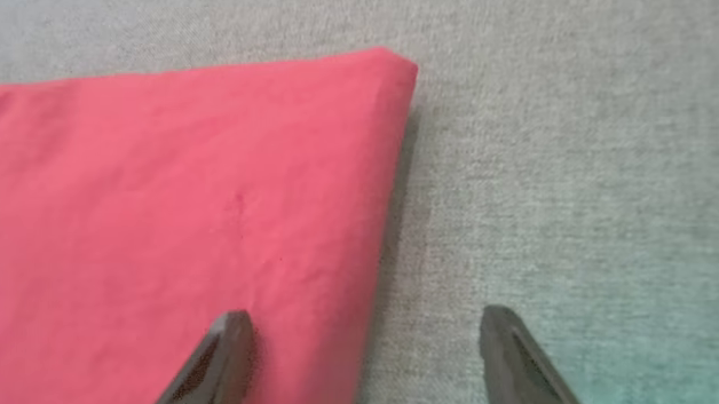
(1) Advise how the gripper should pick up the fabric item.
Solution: Pinch it gently by an edge or corner and lift slowly so that it doesn't bunch up.
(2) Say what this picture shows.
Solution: A piece of pinkish-red cloth lies on a grey, textured surface, with two dark gripper fingertips at the bottom of the view.
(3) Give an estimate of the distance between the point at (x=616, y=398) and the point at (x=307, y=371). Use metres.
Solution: My estimate is 0.056 m.
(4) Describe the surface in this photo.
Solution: It is a grey surface with a woven, fabric-like texture.
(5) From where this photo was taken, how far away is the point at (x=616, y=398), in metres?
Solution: Its depth is about 0.097 m.
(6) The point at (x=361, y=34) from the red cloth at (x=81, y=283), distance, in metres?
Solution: I get 0.105 m.
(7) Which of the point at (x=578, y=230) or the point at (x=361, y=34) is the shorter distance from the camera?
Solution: I'd say the point at (x=578, y=230).
